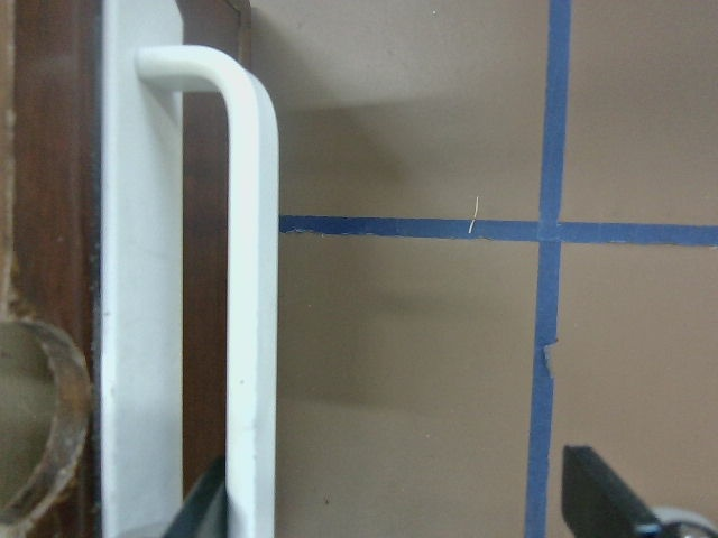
Q: how far the surface at (43, 242) from the surface at (623, 200)
Report lengths in cm.
A: Around 23.2 cm
Q: Is the separation between the surface at (568, 504) and the camera under 26 cm? (Y/N)
A: Y
Q: How far off is the surface at (43, 242) from whoever took this picture in cm?
A: Around 12.2 cm
Q: what is distance of the surface at (470, 19) to the camera
Report lengths in cm.
A: Around 26.1 cm
Q: What's the range from the camera to the surface at (358, 191) in cm?
A: Around 27.9 cm
Q: I'm trying to figure out if the surface at (590, 251) or the surface at (126, 415) is closer to the camera. Which?
A: The surface at (126, 415)
Q: Depth to the surface at (623, 200), please. Report lengths in cm.
A: Around 24.3 cm
Q: What's the spatial distance between the surface at (470, 19) and the surface at (568, 504) in cm?
A: Around 22.4 cm
